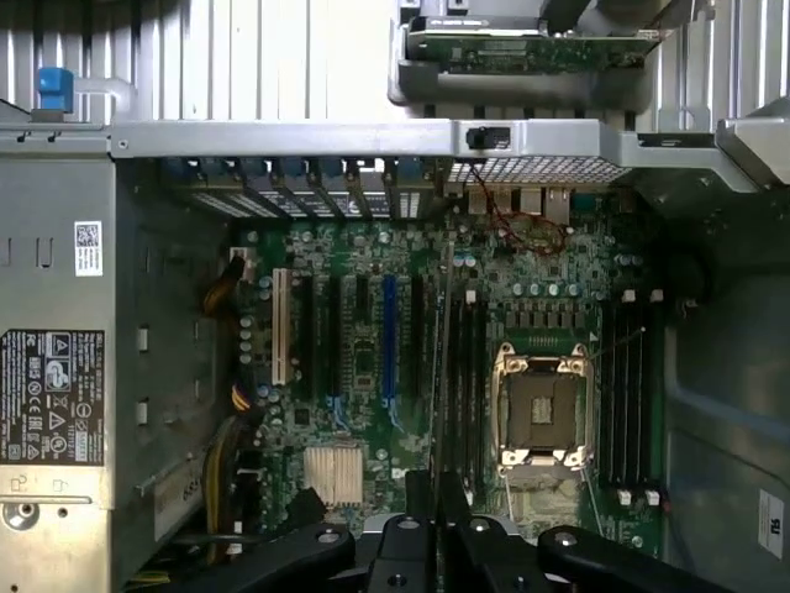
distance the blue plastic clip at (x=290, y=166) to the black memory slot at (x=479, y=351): 19.9 cm
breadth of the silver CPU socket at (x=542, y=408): 7.7 cm
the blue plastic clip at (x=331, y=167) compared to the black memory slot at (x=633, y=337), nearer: the blue plastic clip
